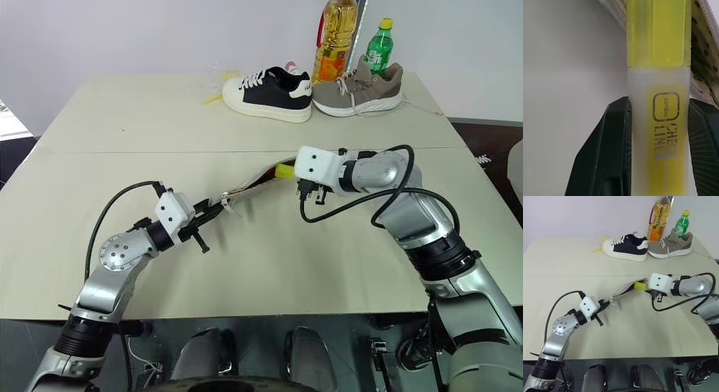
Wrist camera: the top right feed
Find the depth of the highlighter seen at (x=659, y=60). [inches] Around 3.4 in
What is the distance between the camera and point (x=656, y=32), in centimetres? Around 8.5 cm
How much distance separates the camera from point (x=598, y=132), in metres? Around 0.071 m
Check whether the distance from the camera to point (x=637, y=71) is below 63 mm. Nope
